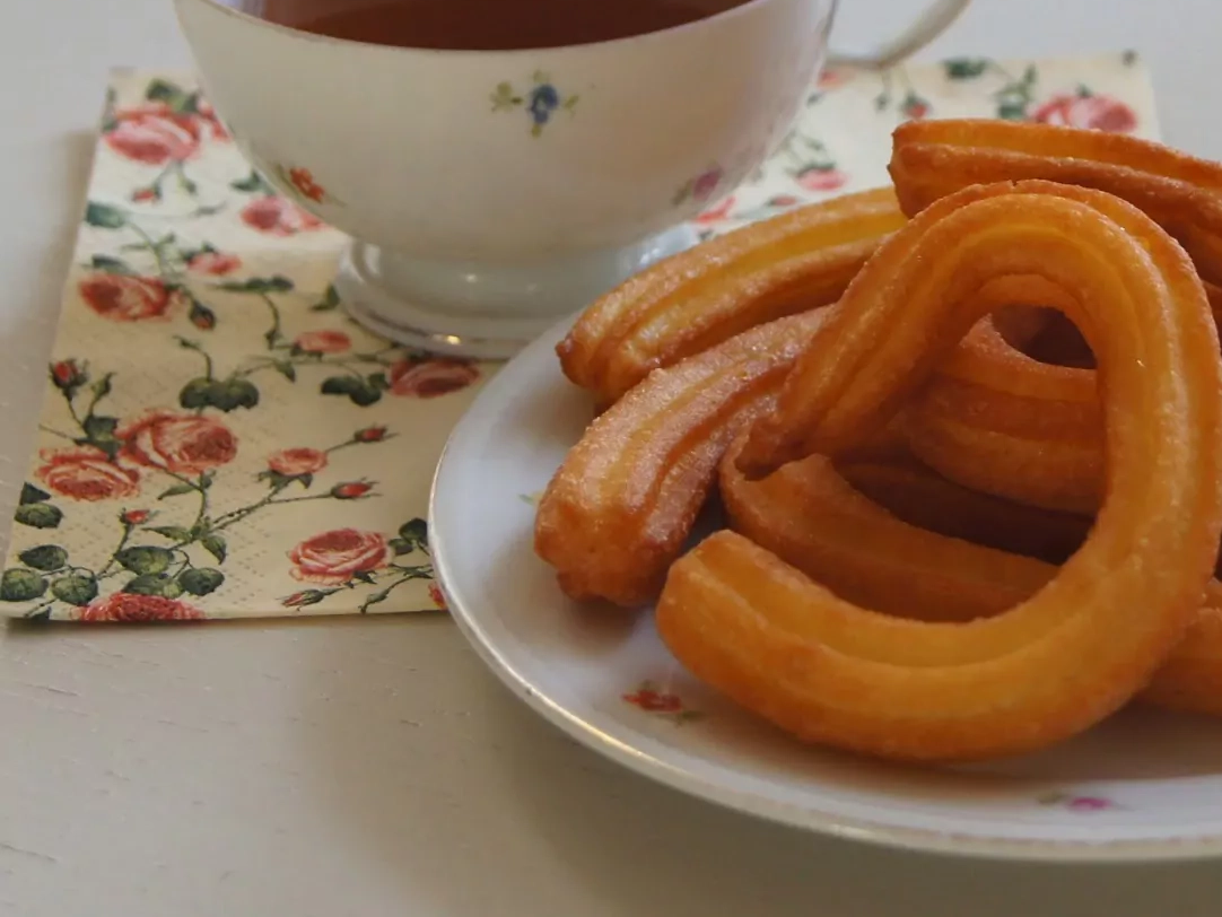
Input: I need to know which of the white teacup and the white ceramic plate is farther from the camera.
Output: The white teacup.
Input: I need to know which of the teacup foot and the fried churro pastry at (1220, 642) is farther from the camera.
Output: The teacup foot.
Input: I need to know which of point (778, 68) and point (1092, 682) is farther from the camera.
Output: Point (778, 68).
